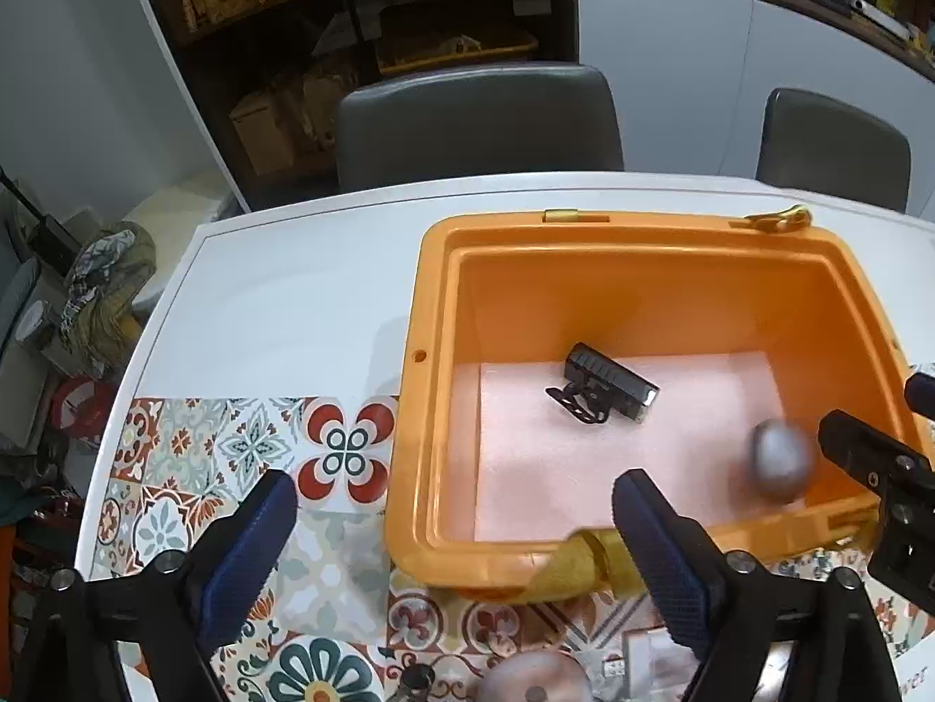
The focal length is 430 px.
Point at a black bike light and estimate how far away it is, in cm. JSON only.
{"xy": [606, 389], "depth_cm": 28.8}
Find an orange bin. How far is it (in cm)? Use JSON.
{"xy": [415, 372], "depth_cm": 18.9}
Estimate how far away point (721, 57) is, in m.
0.594
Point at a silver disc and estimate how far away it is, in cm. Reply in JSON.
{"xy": [533, 696], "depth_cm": 19.1}
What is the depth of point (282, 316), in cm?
42.2
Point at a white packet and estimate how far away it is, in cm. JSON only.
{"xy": [641, 657], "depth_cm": 21.6}
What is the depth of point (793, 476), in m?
0.214
